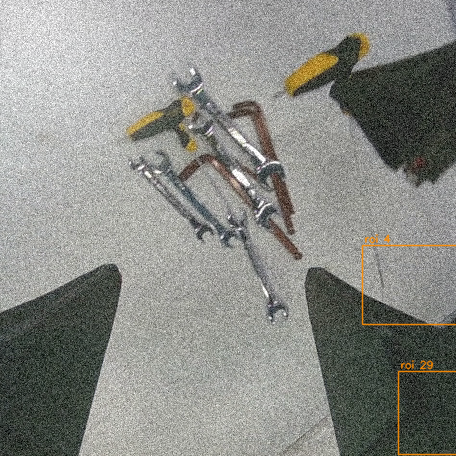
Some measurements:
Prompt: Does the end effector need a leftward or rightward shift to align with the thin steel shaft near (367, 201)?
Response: Right

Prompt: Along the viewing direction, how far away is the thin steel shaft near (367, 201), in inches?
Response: About 20.0 inches

